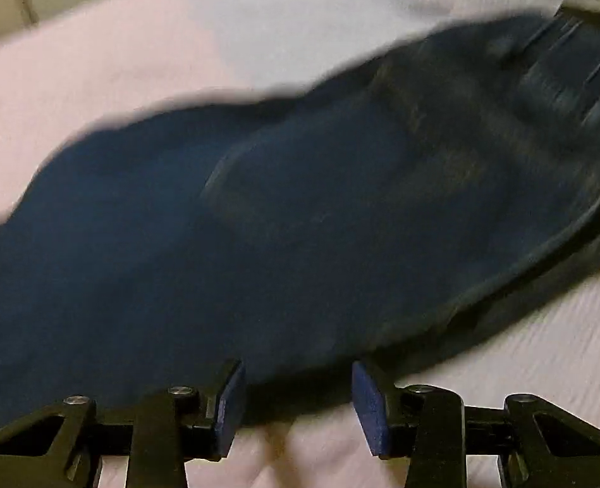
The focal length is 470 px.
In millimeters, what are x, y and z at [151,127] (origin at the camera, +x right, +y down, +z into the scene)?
(-104, -82, 313)

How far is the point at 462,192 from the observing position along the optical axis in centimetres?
21.6

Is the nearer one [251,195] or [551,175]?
[551,175]

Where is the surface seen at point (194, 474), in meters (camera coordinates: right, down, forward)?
(-0.042, 0.092, 0.170)

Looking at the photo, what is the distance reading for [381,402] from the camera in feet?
0.315

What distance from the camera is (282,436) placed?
17.5cm

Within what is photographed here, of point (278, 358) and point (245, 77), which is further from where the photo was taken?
point (245, 77)

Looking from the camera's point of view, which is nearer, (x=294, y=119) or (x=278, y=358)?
(x=278, y=358)

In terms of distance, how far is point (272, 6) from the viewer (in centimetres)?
61.6

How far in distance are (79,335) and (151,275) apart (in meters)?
0.048

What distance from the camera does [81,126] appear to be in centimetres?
48.6

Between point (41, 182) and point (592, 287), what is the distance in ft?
1.125

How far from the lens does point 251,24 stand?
0.575 metres

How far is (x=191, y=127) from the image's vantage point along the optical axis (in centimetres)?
30.5

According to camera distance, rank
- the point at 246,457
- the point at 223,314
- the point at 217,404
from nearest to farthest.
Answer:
the point at 217,404 < the point at 246,457 < the point at 223,314

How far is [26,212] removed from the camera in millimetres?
282

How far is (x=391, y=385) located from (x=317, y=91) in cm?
25.3

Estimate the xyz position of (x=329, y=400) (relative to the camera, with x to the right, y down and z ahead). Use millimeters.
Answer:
(12, 62, 179)

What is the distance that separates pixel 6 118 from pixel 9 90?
13.5cm

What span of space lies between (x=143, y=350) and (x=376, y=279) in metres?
0.108

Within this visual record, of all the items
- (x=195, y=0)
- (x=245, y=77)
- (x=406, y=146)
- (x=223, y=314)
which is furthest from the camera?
(x=195, y=0)

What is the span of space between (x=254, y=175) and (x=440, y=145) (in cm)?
10.3

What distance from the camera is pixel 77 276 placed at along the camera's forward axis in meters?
0.236
